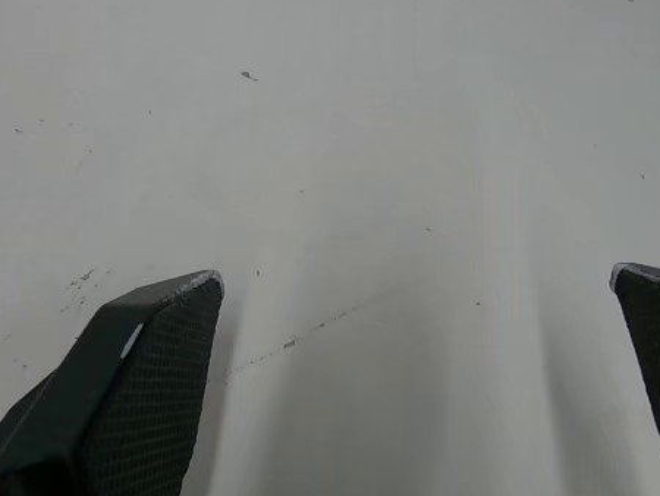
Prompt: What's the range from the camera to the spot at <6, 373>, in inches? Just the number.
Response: 4.0

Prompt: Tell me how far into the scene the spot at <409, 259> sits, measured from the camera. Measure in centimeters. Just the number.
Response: 13.5

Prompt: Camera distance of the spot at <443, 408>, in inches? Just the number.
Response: 4.4

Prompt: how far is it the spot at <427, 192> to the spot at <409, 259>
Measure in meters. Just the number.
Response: 0.023

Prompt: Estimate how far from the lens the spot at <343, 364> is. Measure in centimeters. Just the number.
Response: 11.5

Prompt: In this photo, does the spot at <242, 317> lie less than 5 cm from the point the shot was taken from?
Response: no

